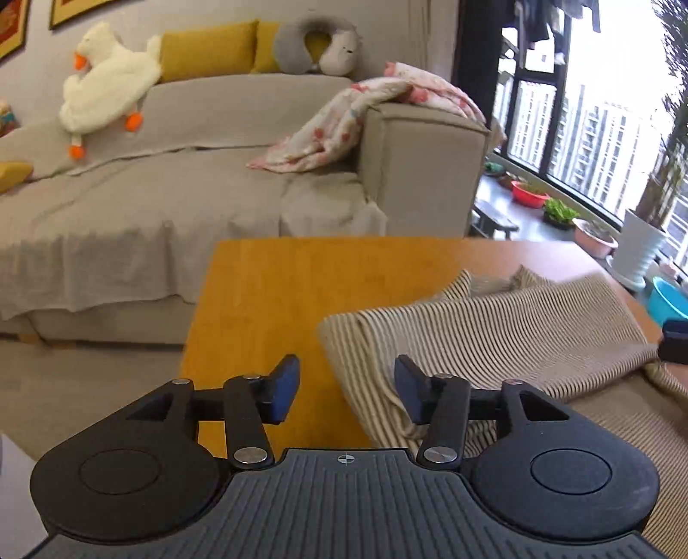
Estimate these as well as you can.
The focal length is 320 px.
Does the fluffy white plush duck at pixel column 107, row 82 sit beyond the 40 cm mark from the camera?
Yes.
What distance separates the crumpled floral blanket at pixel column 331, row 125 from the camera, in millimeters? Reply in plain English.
The range from the camera to the crumpled floral blanket at pixel column 331, row 125 is 709 mm.
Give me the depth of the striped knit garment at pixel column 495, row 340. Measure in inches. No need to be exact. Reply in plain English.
Measured from the camera, the striped knit garment at pixel column 495, row 340 is 7 in away.
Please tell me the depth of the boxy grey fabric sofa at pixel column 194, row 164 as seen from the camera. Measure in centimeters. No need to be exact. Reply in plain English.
Seen from the camera, the boxy grey fabric sofa at pixel column 194, row 164 lies at a depth of 80 cm.
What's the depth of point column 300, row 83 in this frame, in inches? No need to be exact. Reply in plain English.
Point column 300, row 83 has a depth from the camera of 37 in.
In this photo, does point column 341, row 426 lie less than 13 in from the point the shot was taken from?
Yes.
